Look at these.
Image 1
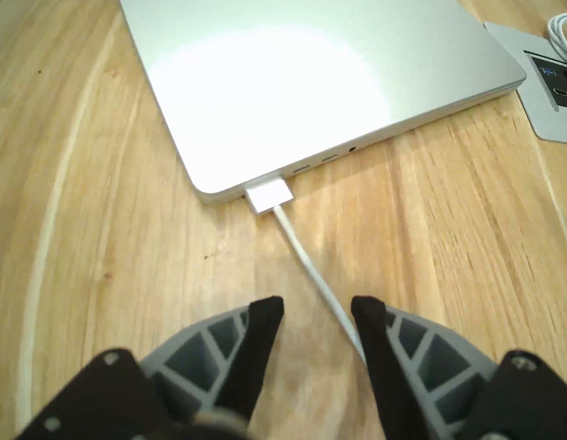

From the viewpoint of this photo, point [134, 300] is 0.127 m away.
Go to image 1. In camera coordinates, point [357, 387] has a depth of 0.120 m.
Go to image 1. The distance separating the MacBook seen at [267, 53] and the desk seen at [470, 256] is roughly 0.147 m.
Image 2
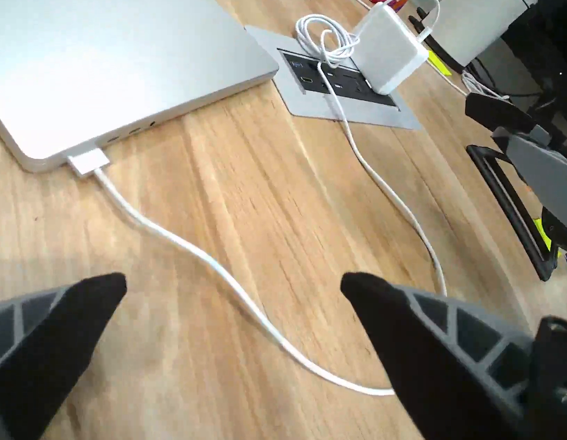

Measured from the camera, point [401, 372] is 0.086 m away.
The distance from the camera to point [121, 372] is 0.130 m.
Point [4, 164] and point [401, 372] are 0.184 m apart.
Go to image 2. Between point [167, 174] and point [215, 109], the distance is 0.079 m.
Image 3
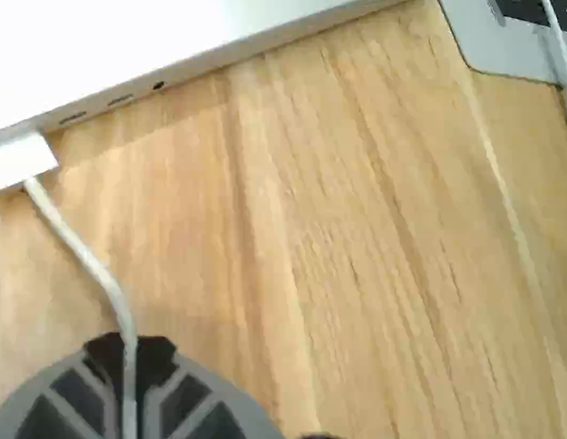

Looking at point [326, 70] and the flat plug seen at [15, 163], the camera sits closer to the flat plug seen at [15, 163].
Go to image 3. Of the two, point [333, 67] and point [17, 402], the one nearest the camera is point [17, 402].
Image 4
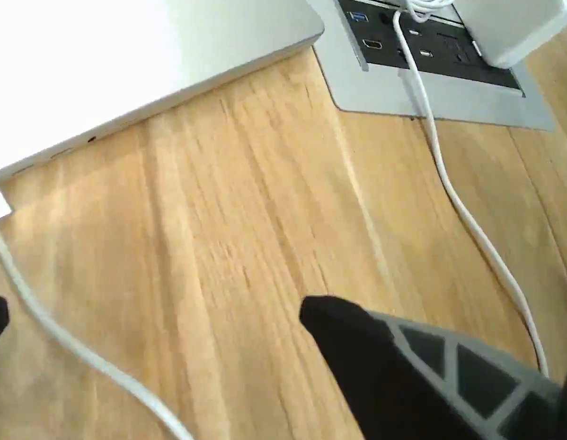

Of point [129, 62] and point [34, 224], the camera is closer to point [34, 224].
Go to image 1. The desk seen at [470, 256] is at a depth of 0.146 m.
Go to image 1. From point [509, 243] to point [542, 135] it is 0.095 m.
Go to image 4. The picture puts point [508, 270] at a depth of 0.272 m.
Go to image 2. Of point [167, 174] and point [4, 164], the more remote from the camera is point [167, 174].
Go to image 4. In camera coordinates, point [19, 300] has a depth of 0.133 m.
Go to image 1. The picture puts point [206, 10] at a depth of 0.171 m.
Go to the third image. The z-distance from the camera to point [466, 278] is 0.184 m.
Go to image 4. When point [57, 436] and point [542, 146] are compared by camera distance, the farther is point [542, 146].
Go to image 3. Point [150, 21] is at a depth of 0.147 m.
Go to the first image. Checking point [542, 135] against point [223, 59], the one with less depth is point [223, 59].
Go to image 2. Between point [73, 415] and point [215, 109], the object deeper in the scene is point [215, 109].
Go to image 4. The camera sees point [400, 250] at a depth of 0.240 m.
